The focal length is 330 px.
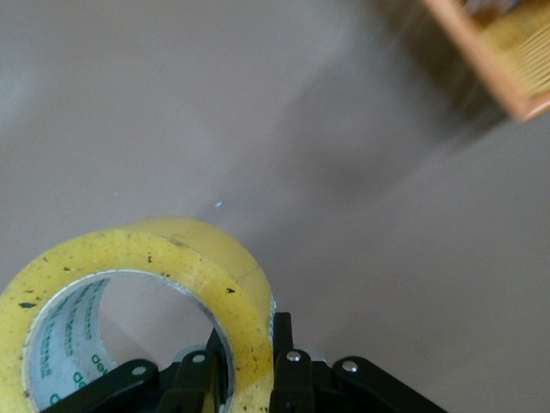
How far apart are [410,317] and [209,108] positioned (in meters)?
0.295

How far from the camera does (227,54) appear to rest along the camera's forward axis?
0.297 m

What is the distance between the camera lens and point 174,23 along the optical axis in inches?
11.67

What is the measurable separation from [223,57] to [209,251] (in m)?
0.229

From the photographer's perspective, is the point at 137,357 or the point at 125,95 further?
the point at 137,357

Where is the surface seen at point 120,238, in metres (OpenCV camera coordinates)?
(-0.057, 0.011, 0.122)

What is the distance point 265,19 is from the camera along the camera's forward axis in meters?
0.282

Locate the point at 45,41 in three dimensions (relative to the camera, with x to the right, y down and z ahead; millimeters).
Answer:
(-226, -162, 322)

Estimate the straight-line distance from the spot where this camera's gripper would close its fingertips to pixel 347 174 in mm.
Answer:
191

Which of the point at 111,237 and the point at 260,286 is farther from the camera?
the point at 260,286

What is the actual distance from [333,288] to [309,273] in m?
0.030

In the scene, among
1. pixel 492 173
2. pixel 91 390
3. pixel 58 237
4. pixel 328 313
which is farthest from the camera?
pixel 58 237

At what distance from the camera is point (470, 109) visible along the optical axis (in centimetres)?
27.2

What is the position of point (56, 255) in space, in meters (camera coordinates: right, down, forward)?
(-0.081, 0.018, 0.121)

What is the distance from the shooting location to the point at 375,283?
34.3 cm

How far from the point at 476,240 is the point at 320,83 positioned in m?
0.206

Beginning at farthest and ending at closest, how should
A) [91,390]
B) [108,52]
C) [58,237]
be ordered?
[58,237] > [108,52] > [91,390]

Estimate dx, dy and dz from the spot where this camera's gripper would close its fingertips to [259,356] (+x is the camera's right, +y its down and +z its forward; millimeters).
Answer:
(4, -4, -40)

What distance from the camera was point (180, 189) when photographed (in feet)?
1.140

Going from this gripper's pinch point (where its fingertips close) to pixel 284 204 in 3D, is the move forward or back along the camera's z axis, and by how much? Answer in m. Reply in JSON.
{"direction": "forward", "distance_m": 0.169}

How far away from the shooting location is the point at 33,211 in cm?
38.8

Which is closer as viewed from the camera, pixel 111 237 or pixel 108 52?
pixel 111 237

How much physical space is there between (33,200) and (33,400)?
1.089 ft

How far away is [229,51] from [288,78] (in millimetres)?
58

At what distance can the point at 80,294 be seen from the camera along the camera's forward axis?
0.465 ft

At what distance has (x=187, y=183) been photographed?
34.4cm

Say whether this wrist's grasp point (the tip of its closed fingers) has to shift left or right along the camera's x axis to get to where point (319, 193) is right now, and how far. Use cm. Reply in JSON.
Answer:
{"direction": "right", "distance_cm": 5.2}
